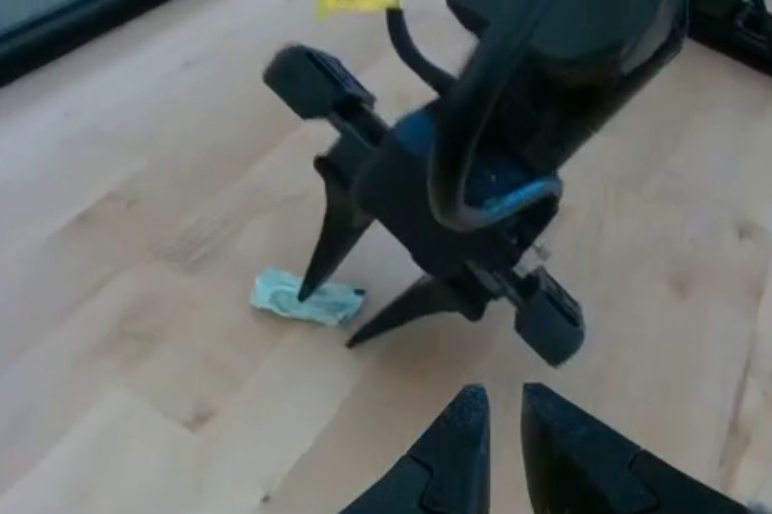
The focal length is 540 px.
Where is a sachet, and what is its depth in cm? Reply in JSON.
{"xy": [309, 301], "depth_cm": 29.6}
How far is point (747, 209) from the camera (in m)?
0.405
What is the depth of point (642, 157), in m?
0.415
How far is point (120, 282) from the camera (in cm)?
28.5
